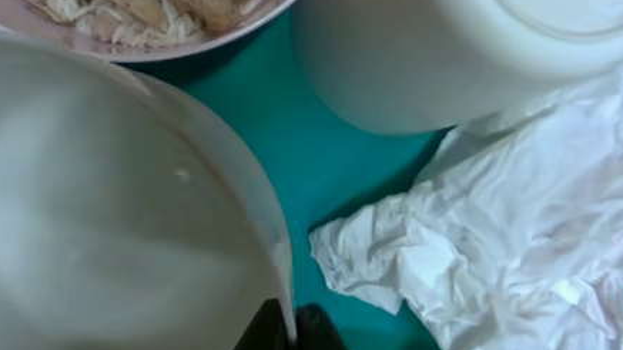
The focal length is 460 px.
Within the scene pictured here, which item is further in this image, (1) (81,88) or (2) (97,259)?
(2) (97,259)

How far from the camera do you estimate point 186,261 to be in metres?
0.13

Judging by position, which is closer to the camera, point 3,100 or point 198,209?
point 3,100

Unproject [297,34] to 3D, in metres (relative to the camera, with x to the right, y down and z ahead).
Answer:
(-0.005, -0.046, 0.151)

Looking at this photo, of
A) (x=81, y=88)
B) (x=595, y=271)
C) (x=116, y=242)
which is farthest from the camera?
(x=595, y=271)

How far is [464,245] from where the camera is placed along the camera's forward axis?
5.49 inches

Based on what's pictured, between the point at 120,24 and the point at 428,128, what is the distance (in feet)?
0.32

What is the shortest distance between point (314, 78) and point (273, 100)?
0.052 ft

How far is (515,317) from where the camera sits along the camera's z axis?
14.5 cm

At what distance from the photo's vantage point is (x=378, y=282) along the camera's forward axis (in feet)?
0.50

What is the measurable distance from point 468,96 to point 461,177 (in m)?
0.04

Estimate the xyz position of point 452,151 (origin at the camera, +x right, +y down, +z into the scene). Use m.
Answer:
(0.046, -0.008, 0.154)

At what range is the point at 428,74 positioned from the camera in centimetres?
10.4

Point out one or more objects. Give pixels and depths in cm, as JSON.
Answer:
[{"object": "empty white round bowl", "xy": [23, 215], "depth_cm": 12.0}, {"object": "teal plastic serving tray", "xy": [334, 172], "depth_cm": 16.3}]

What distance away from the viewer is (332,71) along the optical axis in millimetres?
137

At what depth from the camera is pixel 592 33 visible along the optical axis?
3.30 inches

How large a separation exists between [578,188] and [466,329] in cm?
5.3

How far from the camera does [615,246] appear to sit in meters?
0.15
